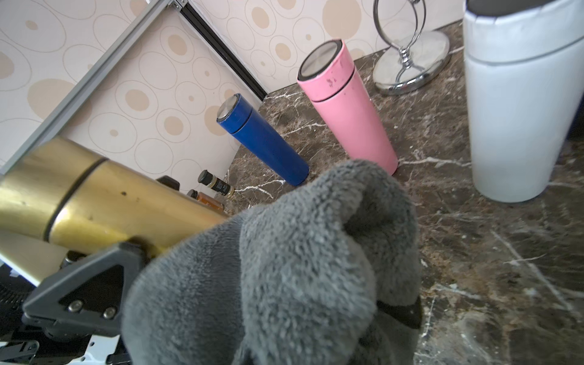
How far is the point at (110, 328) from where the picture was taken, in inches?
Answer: 6.0
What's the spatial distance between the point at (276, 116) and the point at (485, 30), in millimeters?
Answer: 632
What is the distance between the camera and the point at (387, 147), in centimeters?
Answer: 31.6
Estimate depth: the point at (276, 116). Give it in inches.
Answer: 28.3
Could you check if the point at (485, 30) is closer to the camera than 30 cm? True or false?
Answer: true
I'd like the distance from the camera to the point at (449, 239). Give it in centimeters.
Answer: 26.4
